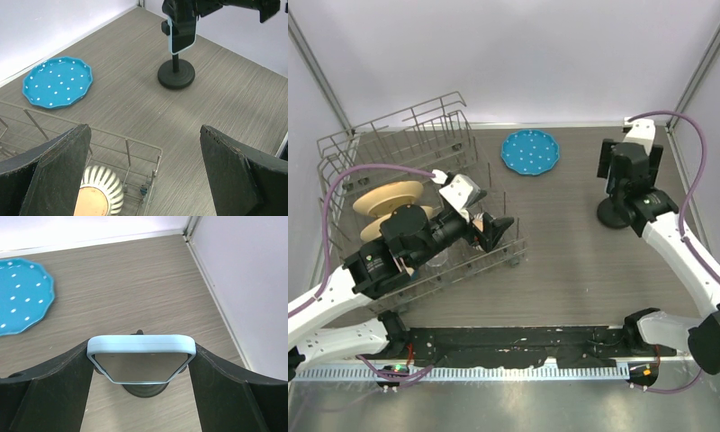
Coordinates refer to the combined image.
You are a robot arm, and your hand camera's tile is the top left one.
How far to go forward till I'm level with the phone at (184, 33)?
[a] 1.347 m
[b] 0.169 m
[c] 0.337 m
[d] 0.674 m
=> c
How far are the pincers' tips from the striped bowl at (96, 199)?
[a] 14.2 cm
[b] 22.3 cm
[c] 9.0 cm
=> b
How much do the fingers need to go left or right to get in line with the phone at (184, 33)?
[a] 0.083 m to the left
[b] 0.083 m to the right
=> b
